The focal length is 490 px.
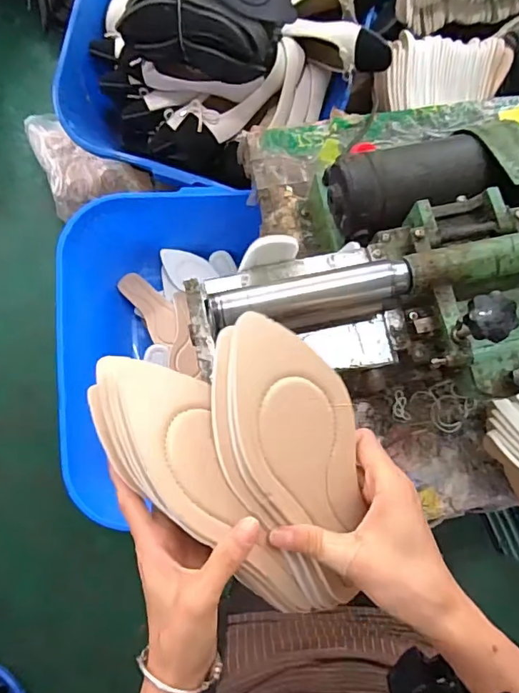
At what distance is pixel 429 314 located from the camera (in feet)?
1.515

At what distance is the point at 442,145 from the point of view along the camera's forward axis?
0.546m

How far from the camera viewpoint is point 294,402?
30.3cm

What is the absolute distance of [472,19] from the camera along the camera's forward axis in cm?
108.3

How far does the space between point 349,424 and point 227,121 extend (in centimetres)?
74.3

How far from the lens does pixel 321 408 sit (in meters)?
0.309

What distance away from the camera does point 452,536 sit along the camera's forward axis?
1.290 m

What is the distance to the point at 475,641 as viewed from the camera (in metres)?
0.274

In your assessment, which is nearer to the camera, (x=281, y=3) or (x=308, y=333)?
(x=308, y=333)

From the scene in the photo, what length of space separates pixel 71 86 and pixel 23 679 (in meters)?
1.307

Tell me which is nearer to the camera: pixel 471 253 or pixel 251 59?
pixel 471 253

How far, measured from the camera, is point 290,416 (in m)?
0.302

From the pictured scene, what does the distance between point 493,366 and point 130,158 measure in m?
0.754

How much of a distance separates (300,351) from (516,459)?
41.3 centimetres

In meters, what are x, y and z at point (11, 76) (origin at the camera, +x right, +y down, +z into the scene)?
(-0.738, -0.799, 1.478)

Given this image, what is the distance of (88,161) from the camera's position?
4.263 ft

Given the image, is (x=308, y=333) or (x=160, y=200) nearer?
(x=308, y=333)

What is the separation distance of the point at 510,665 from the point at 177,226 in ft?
2.848

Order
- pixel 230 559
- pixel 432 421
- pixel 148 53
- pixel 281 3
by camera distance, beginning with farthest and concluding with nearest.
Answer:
1. pixel 148 53
2. pixel 281 3
3. pixel 432 421
4. pixel 230 559

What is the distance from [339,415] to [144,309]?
73.0 centimetres

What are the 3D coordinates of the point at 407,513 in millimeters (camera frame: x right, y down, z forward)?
(91, 103, 296)

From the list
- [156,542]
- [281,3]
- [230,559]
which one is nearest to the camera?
[230,559]

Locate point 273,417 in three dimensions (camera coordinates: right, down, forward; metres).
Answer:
(0.009, 0.045, 0.299)
